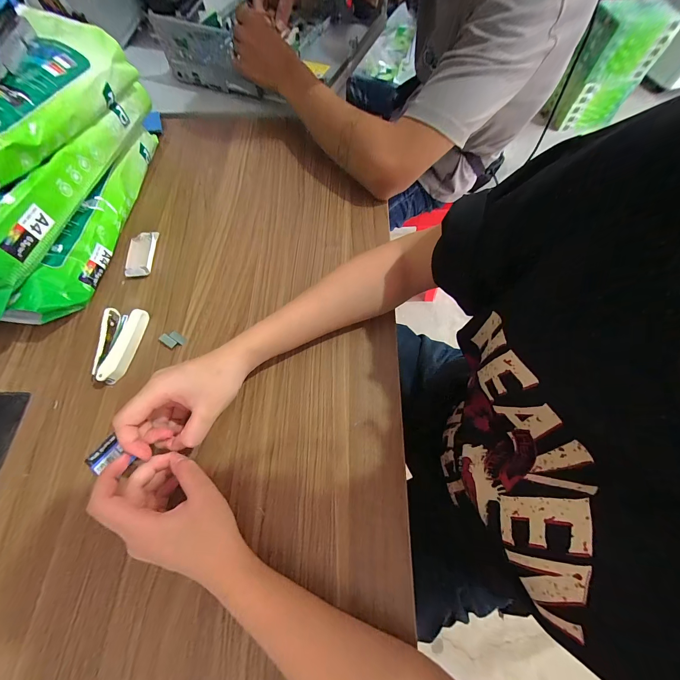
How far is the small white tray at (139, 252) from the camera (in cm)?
41.5
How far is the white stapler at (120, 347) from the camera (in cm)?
35.7
